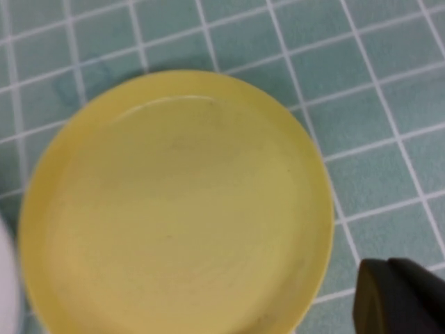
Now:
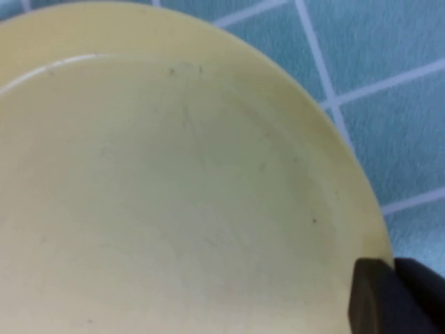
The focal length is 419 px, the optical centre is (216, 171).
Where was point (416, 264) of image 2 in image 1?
on the gripper
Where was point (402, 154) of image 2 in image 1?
[344, 122]
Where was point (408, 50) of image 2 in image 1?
[347, 62]
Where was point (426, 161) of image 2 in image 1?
[358, 126]
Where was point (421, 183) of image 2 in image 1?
[355, 139]
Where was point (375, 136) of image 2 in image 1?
[328, 111]
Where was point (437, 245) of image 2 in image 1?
[365, 175]
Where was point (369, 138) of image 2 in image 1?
[324, 112]
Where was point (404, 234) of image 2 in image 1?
[345, 168]
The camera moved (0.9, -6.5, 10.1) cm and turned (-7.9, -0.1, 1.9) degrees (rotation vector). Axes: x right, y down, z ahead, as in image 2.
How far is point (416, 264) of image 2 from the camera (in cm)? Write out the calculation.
In image 1: it moves with the camera, so can't triangulate
Estimated depth ≈ 10.9 cm
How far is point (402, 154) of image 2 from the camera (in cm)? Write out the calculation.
In image 1: (344, 122)
Lens distortion: small
With the camera's turn undone = (344, 122) rotated by (7.9, 0.1, -1.9) degrees = (346, 58)
Parallax in y = 58 − 154 = -96 px
Pixels from centre = 58 − 171 = -113 px
Depth = (focal length × move down − pixels from centre × move ahead) ÷ parallax = (419 × (-6.5) − (-113) × 10.1) ÷ (-96) = (-2723.5 − (-1141.3)) ÷ (-96) = -1582.2 ÷ (-96) = 16.5 cm
